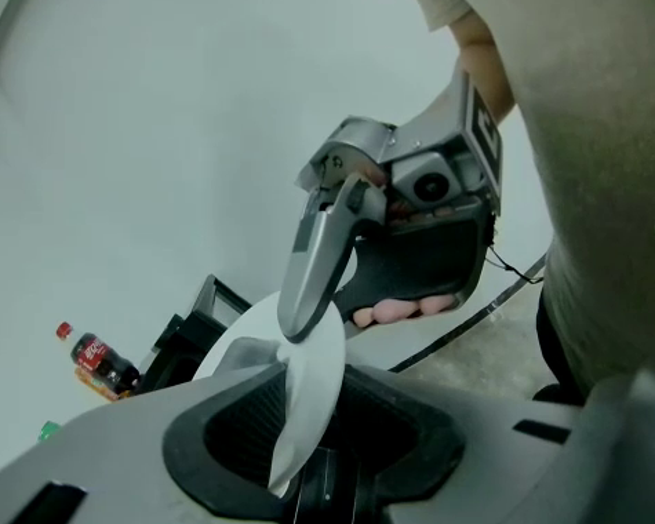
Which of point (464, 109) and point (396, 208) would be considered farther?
point (396, 208)

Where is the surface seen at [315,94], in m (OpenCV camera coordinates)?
(-0.024, -0.421, 0.441)

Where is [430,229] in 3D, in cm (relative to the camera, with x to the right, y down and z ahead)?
(6.1, -1.9, 11.6)

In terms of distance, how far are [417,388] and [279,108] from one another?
0.594 metres

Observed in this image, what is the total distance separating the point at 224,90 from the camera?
0.402 m

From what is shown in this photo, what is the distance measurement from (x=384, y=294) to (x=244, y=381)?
82 mm

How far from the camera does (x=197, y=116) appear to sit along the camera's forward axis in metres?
0.416

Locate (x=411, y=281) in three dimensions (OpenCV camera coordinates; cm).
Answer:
(4.6, 1.1, 11.1)

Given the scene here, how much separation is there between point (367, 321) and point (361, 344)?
0.811 metres

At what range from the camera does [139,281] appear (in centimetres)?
57.2

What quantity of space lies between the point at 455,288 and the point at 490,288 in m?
0.994

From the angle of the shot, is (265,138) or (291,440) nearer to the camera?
(291,440)

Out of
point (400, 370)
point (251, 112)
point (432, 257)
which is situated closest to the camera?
point (432, 257)

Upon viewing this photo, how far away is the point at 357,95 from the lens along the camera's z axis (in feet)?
1.480

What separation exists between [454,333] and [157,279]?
50.62 inches

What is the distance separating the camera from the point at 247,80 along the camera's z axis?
15.84 inches

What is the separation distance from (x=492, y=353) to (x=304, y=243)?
3.567 feet

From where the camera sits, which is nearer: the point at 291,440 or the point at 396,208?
the point at 291,440

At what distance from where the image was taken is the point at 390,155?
0.106 m

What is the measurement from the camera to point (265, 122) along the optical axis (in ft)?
1.491

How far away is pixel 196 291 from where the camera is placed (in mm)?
625

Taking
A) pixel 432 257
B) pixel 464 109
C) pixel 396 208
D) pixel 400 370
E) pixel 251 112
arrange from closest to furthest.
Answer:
pixel 464 109
pixel 432 257
pixel 396 208
pixel 251 112
pixel 400 370

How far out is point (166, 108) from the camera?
385 mm
